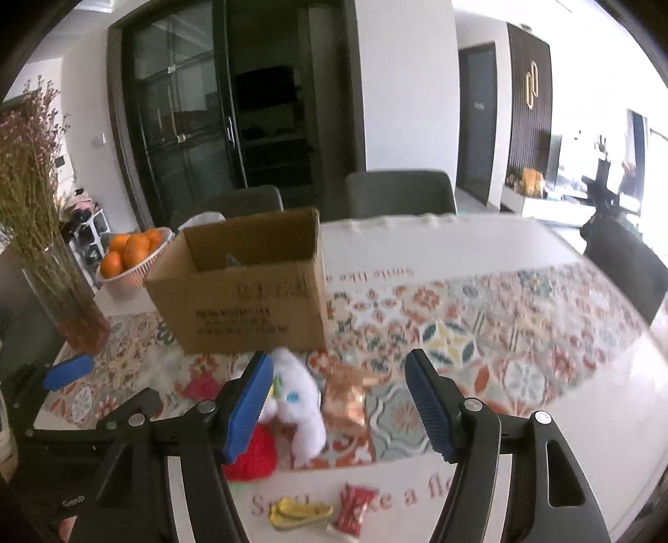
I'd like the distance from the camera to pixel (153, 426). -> 63 mm
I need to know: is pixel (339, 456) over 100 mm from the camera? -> yes
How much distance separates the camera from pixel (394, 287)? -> 454 mm
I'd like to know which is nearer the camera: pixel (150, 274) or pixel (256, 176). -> pixel (150, 274)
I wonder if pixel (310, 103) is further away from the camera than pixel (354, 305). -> yes
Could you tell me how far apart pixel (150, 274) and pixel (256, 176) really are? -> 1481 mm
